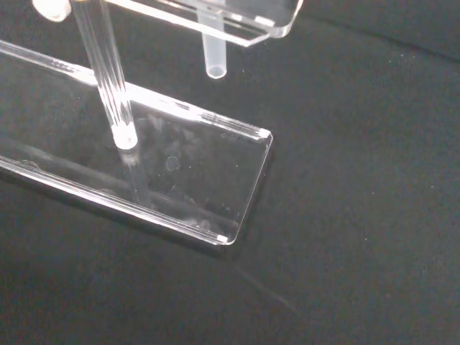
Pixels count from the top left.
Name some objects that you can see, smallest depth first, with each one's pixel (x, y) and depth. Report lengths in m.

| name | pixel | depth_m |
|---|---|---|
| translucent plastic tube | [214, 48] | 0.204 |
| translucent plastic tube | [93, 17] | 0.213 |
| clear acrylic rack | [93, 135] | 0.327 |

